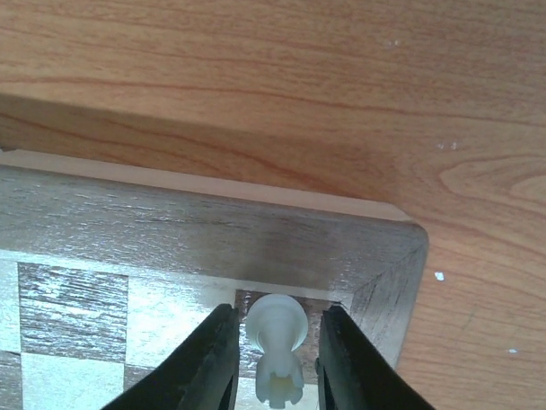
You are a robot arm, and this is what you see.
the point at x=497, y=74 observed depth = 10.9 cm.
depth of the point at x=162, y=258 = 9.8 cm.
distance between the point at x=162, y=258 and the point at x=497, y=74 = 11.7 cm.
